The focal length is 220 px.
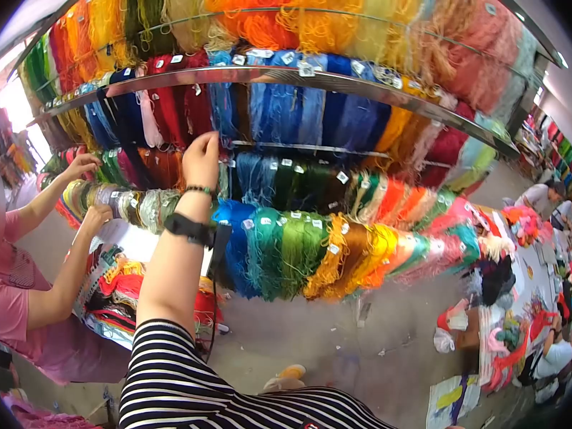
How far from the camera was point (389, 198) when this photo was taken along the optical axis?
1.945 feet

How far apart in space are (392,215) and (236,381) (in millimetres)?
1310

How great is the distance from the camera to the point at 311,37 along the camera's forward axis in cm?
29.9

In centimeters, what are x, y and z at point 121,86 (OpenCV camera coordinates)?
(-75.3, -59.2, 66.6)

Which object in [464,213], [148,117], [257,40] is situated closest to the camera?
[257,40]

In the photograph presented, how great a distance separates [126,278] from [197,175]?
0.37m

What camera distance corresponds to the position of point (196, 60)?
34.1 centimetres

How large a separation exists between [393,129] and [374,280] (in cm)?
42.4

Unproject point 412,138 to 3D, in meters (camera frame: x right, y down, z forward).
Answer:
(0.291, -0.175, 0.423)

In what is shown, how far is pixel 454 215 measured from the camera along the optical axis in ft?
1.81

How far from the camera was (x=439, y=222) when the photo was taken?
1.962ft

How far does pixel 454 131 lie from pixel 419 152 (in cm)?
11.2

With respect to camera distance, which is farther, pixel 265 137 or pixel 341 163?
pixel 341 163

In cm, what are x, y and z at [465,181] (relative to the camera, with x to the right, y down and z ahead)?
(53.9, -10.1, 49.1)

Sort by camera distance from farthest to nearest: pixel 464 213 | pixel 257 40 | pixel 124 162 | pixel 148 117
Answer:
pixel 124 162, pixel 464 213, pixel 148 117, pixel 257 40

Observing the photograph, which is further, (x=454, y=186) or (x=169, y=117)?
(x=454, y=186)

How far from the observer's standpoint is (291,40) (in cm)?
32.6

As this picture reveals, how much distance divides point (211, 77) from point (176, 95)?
1379 millimetres

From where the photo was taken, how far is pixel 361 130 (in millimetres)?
440

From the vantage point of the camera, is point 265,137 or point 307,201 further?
point 307,201

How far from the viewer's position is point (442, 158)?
0.44 m

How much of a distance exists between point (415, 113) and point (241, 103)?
14.81 inches

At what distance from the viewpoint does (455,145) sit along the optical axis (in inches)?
15.73
